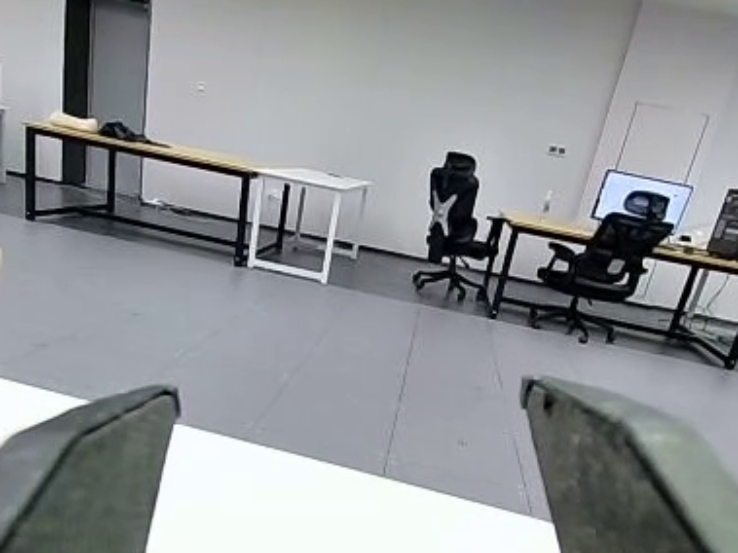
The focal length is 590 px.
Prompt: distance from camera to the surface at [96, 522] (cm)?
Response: 7.2 cm

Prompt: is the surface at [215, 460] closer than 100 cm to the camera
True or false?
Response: True

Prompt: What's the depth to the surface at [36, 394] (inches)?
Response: 19.2 in

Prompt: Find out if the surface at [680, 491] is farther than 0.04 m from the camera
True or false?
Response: True

